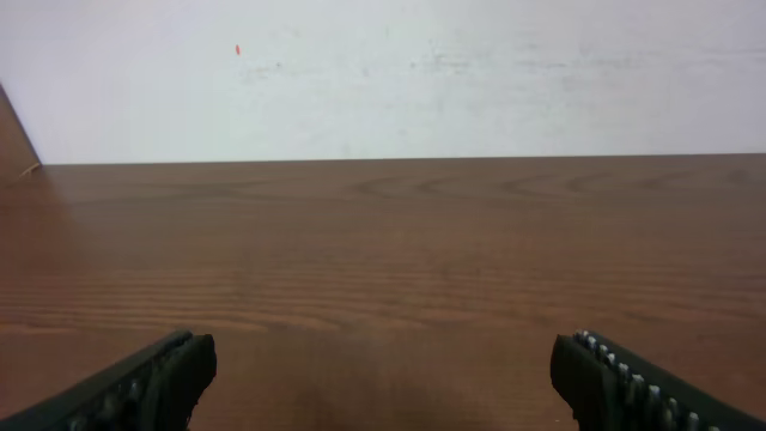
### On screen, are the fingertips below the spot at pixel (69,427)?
No.

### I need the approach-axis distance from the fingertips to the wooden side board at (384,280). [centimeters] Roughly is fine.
Around 24 centimeters forward.

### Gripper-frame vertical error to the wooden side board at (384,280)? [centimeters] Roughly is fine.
Shift 15 centimeters down.

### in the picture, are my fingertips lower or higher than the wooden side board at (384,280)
In the picture, the fingertips appear lower than the wooden side board at (384,280).

